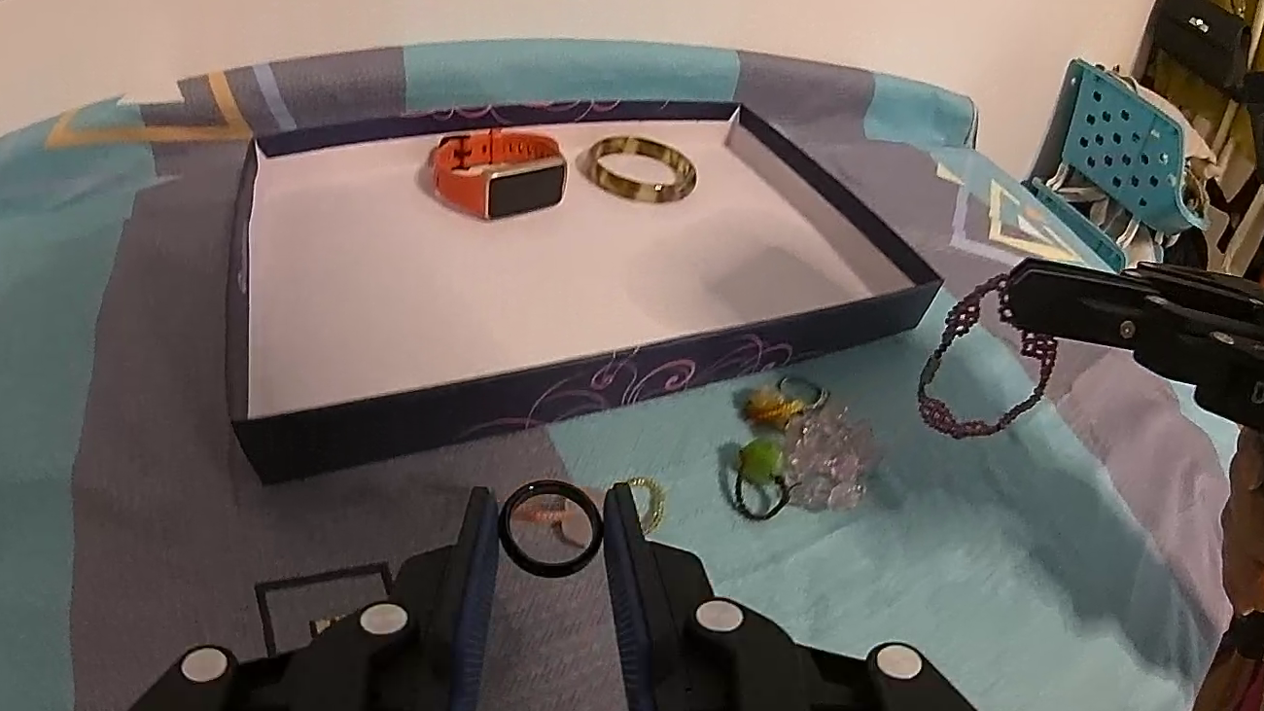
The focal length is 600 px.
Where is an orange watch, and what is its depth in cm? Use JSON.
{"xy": [497, 173], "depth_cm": 25.9}
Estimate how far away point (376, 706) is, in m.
0.064
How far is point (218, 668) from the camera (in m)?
0.063
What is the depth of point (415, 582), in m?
0.091
